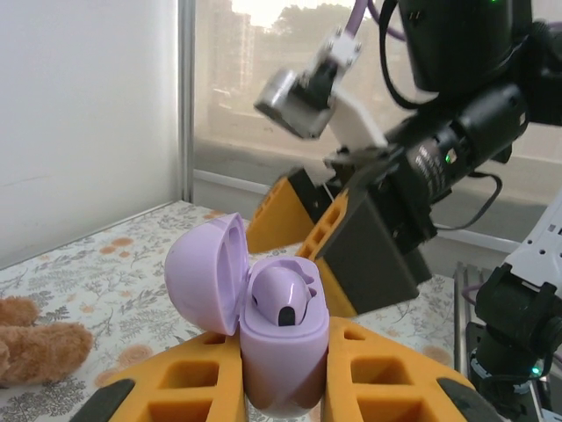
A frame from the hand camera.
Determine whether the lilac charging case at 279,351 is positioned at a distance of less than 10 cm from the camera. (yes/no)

Yes.

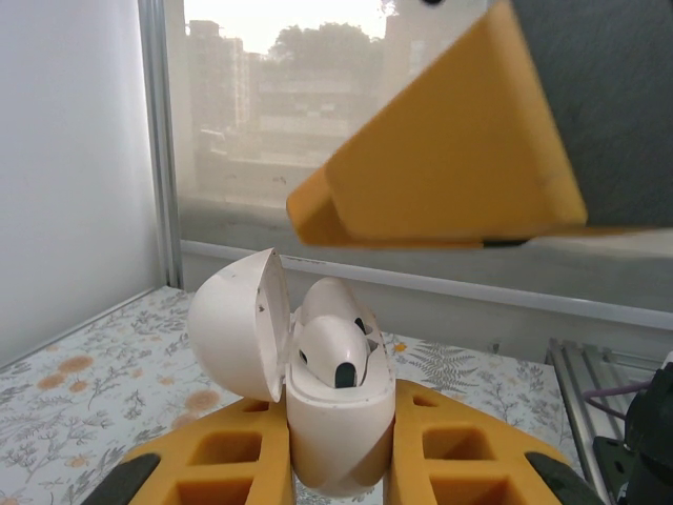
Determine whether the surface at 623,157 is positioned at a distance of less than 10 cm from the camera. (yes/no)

Yes.

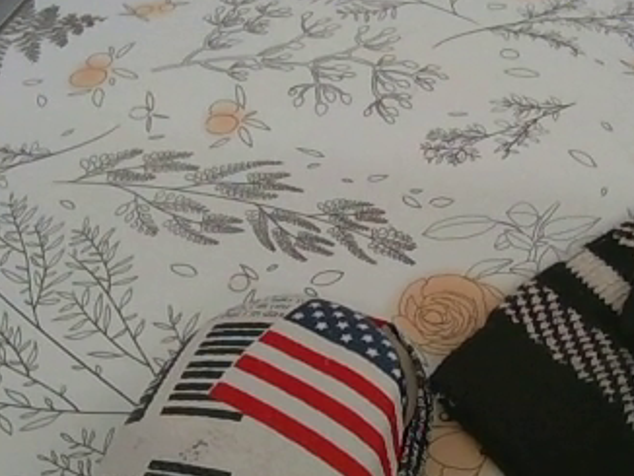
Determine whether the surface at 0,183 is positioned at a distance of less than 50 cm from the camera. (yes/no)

Yes.

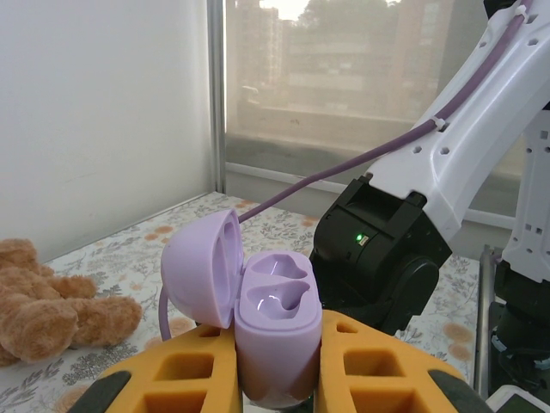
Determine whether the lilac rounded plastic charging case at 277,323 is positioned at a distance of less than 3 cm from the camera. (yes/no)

No.

